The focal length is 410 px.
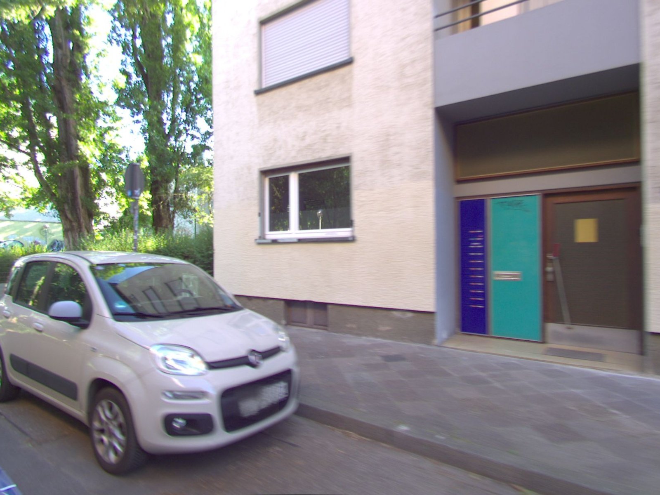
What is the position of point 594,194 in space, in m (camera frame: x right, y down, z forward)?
(3.38, -0.67, 5.55)

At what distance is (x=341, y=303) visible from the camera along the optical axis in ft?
21.8

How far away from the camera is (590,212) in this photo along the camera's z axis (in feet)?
18.4

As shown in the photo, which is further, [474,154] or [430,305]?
[474,154]

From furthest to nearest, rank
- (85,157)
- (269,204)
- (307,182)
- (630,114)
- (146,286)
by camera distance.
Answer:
1. (85,157)
2. (307,182)
3. (269,204)
4. (630,114)
5. (146,286)

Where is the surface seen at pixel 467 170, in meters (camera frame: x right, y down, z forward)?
(2.06, -1.12, 6.34)

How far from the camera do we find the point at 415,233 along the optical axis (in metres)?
5.91

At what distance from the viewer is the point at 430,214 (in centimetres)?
580

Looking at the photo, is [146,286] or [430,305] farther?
[430,305]

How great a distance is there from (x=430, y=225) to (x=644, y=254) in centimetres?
251

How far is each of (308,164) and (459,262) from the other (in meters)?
2.92

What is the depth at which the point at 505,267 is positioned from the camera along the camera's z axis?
6.10 metres

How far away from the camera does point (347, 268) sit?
6.55 metres

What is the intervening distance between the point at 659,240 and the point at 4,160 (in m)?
36.3

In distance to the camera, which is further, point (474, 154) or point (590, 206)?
point (474, 154)

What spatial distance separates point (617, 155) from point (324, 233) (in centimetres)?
410

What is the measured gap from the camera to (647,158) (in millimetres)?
5187

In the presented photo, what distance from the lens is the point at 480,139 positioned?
629 cm

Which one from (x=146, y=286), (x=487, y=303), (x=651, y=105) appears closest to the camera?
(x=146, y=286)

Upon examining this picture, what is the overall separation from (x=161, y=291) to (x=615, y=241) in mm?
5625

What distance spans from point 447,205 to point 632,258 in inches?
89.9

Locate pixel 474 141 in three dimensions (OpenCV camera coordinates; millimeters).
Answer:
(2141, -1540, 6307)

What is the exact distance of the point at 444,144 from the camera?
602 cm
